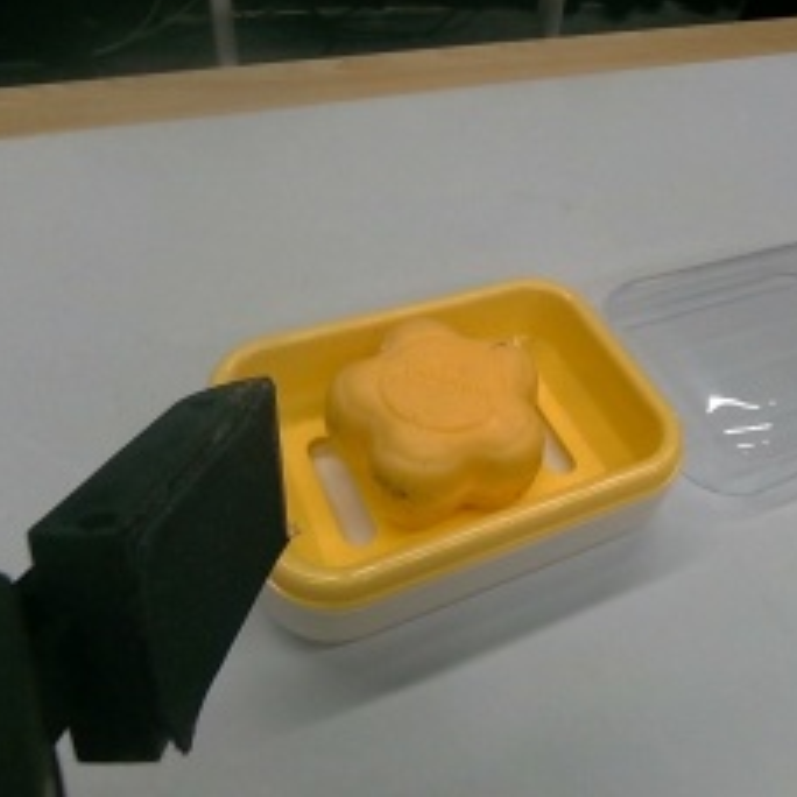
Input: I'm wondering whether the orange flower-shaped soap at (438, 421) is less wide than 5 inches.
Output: yes
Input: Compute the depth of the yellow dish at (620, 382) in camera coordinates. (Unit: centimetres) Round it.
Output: 25 centimetres
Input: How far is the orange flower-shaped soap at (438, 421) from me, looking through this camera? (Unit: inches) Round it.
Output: 8 inches
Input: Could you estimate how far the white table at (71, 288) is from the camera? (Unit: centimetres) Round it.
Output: 29 centimetres
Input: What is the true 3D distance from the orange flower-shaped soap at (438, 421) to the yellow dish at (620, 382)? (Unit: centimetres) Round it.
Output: 7 centimetres
